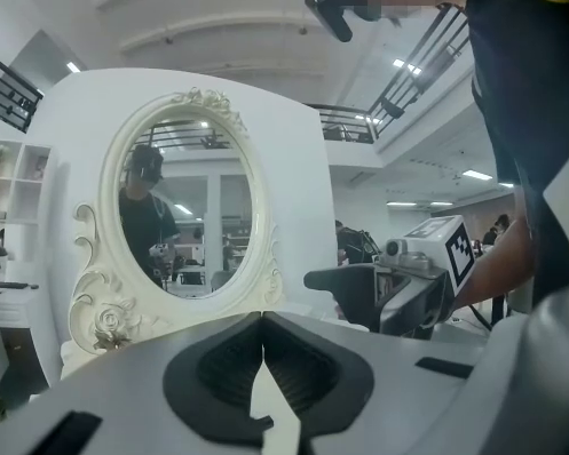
**Question:** Where along the depth axis is pixel (120,186), counting from the camera? (in cm) Reply in plain English.
**Answer:** Approximately 25.6 cm.

**Question:** Say the depth of pixel (239,132). (in cm) Reply in plain English.
**Answer:** I'd say 56.5 cm.

**Question:** how much behind pixel (285,209) is pixel (344,127)
(in cm) Reply in plain English.
**Answer:** Close to 236.6 cm.

**Question:** How long would a straight line from pixel (344,127) to pixel (285,209) be? (in cm) Reply in plain English.
**Answer:** Around 330.3 cm.

